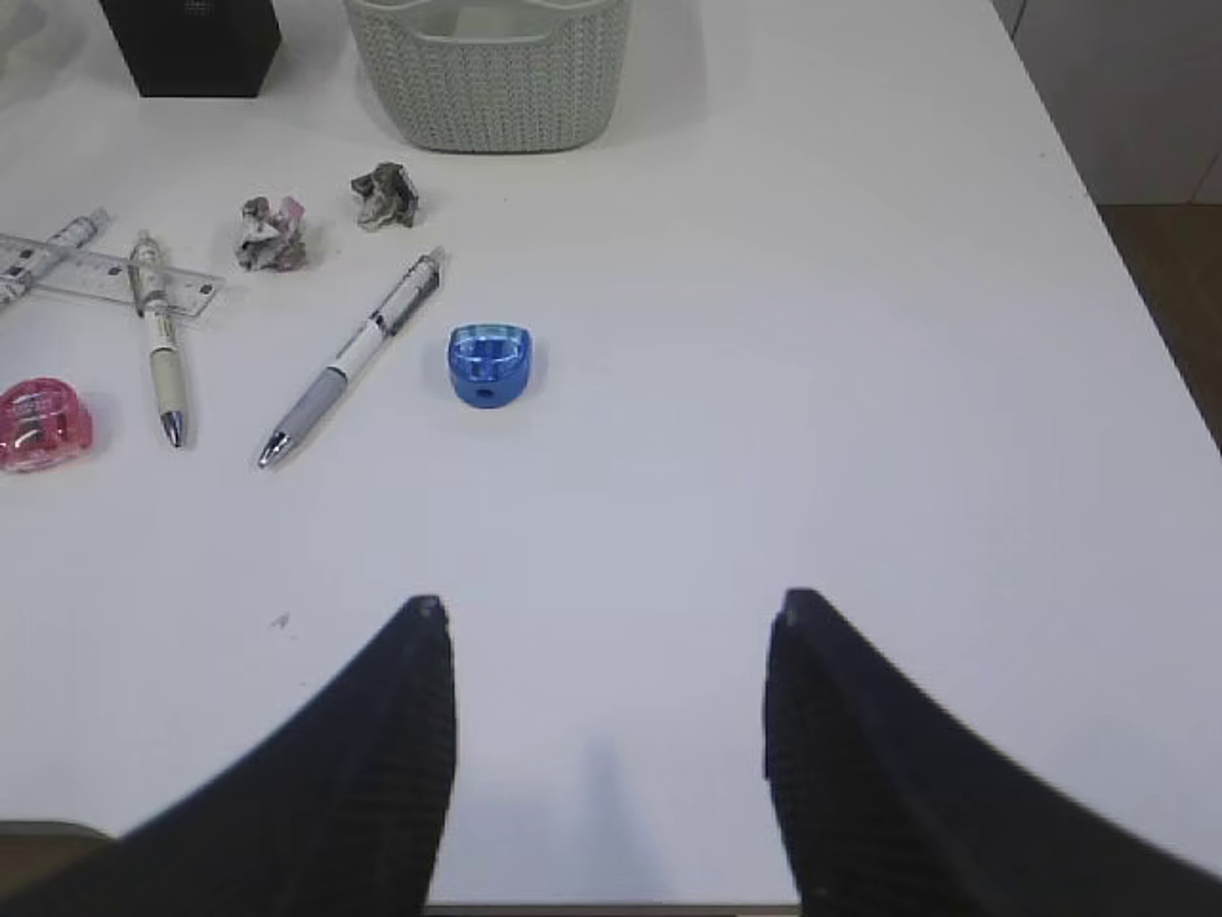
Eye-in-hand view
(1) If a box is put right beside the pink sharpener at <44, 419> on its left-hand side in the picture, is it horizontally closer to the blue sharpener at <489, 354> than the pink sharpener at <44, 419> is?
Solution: no
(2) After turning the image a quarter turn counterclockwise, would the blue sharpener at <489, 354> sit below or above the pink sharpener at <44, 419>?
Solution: above
